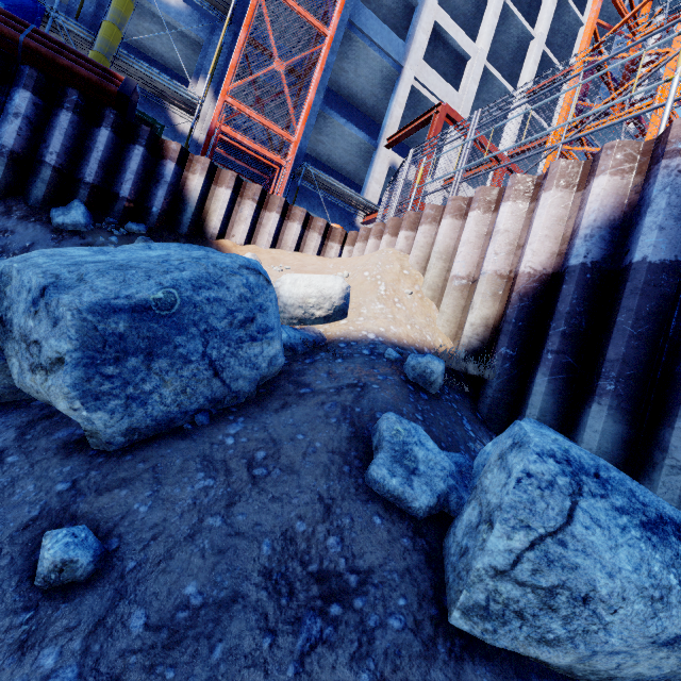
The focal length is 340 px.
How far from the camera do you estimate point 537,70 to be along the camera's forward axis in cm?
2308

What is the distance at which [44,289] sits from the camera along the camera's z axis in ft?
5.35

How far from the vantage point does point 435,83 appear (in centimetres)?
1791

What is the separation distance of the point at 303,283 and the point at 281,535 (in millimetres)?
2681

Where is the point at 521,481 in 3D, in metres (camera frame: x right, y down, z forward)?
(0.63, 0.49, 1.18)

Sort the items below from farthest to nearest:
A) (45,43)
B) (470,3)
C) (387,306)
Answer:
(470,3) → (45,43) → (387,306)

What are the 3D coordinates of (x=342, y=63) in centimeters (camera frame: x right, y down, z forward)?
(8, -1423, 1748)

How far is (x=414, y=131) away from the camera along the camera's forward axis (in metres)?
15.0

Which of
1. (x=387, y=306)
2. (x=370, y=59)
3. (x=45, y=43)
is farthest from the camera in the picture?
(x=370, y=59)

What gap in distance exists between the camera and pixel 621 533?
1076mm

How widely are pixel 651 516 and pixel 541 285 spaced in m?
2.85

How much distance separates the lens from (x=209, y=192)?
21.0 feet

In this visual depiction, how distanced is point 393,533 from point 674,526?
0.99 m

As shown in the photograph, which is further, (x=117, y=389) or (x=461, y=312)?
(x=461, y=312)

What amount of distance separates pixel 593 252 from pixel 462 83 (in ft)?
69.7

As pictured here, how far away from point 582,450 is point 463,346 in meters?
2.87

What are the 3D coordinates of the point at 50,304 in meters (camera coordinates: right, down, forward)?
(-1.35, -0.17, 1.59)

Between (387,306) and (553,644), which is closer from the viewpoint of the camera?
(553,644)

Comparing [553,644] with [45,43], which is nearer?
[553,644]

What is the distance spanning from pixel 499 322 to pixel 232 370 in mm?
3029

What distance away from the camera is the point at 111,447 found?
5.69ft

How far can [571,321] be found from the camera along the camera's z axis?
3092 mm

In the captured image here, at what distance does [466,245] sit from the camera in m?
4.45
